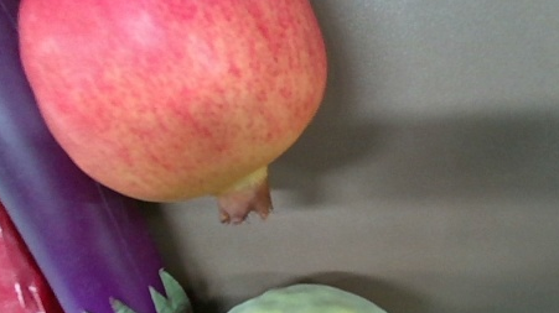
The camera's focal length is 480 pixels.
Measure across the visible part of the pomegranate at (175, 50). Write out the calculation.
True size ~ 7.2 cm
Edges: (19, 9), (322, 89)
Size in pixels = sqrt((322 - 19)**2 + (89 - 9)**2) = 313 px
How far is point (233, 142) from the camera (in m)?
0.110
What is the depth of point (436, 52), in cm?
15.7
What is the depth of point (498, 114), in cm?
15.8
